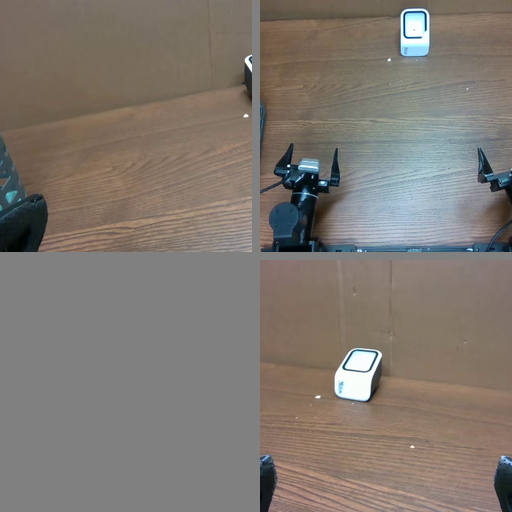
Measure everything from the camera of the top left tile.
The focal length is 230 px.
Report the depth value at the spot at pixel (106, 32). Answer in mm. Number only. 568
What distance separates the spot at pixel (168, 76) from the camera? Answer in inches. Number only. 23.7
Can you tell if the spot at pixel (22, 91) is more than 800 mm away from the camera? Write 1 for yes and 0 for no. 0
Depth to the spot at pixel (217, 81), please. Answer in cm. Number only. 59.3
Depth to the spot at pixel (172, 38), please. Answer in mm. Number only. 556
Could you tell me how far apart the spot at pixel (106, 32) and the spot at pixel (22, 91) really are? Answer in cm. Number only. 28.0
